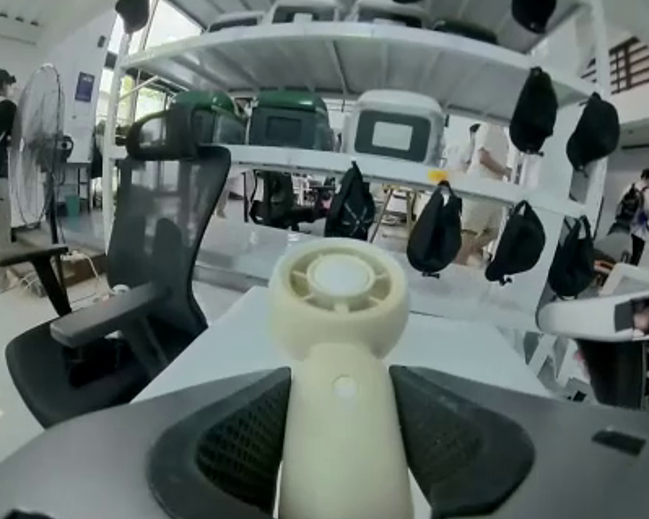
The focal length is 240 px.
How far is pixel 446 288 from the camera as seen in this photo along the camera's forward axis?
2.820ft

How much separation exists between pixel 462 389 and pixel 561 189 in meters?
1.383

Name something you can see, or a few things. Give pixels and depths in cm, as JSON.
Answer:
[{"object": "fan", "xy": [339, 392], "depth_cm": 8.3}]

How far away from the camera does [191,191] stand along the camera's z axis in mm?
662

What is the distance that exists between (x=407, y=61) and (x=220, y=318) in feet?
3.301

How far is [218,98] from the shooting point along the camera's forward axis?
2.694 ft

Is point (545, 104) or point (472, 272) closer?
point (545, 104)

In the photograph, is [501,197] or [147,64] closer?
[501,197]

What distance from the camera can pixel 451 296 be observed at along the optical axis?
79.3 cm

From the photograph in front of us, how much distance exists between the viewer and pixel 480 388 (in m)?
0.068

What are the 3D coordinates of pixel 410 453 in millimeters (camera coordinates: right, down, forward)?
(32, 74, 76)

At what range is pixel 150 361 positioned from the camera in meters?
0.446

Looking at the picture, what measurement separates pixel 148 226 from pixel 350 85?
3.507 feet

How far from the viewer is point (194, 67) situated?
888 mm

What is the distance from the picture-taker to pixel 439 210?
61.7cm

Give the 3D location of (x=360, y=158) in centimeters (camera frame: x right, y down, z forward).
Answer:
(10.1, -29.0, 66.6)

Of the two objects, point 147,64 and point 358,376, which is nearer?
point 358,376

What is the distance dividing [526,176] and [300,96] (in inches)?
47.46
